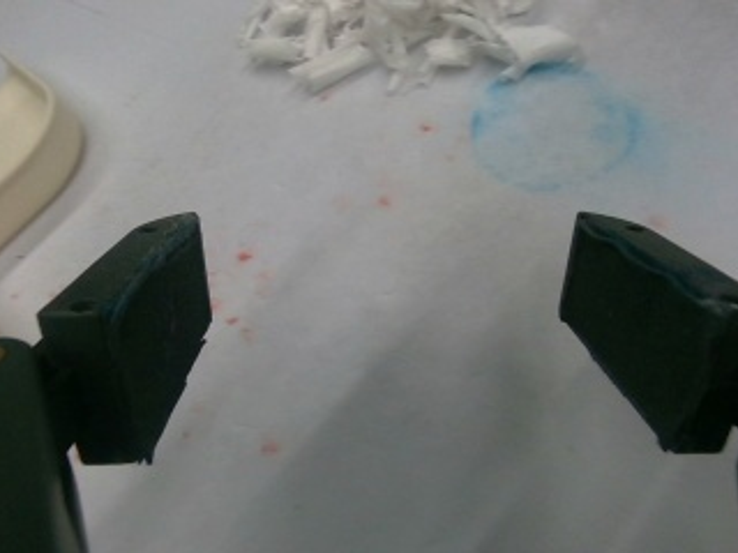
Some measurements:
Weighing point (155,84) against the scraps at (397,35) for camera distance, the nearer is the scraps at (397,35).
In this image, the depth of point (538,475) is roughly 4.1 inches.
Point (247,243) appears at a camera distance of 6.1 inches.
